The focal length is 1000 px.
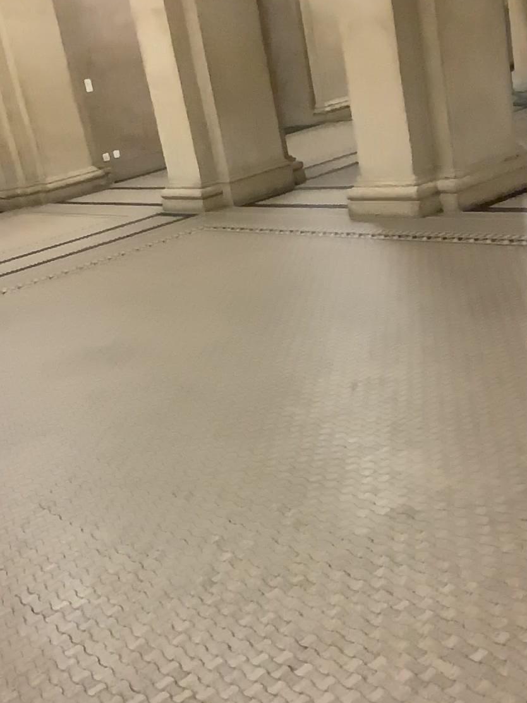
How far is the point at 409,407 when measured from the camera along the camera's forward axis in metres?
3.65

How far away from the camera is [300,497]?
311 cm

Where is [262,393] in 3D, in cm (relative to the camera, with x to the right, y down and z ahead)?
(0, 17, 409)

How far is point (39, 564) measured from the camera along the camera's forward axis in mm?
3004

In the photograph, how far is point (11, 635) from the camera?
8.66 ft

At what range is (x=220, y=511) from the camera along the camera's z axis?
10.2ft

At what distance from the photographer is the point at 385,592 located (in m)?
2.49

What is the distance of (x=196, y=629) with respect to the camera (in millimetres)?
2491

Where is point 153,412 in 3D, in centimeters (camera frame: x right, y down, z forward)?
(-45, 25, 410)

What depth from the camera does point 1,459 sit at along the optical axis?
154 inches

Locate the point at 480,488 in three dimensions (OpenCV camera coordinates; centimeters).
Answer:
(64, 40, 294)

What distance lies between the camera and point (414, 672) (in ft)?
7.10
